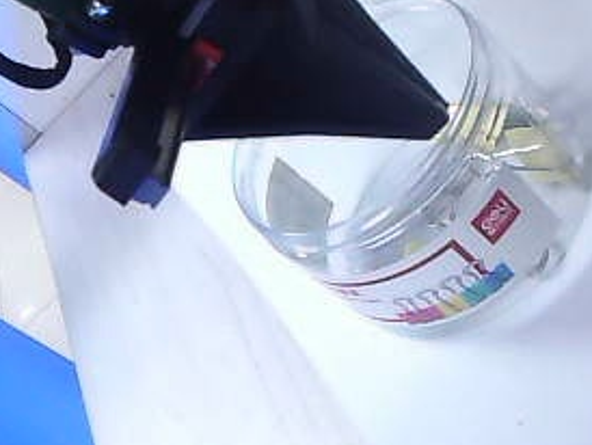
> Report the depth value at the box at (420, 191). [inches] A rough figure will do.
Its depth is about 12 inches.
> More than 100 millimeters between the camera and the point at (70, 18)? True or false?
True.
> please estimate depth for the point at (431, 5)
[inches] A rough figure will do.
About 13 inches.
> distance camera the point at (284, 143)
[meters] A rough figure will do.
Maybe 0.32 meters.
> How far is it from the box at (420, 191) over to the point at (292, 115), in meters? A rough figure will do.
Estimated: 0.05 meters.
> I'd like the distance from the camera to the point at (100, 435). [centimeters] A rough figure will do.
Estimated at 52 centimeters.
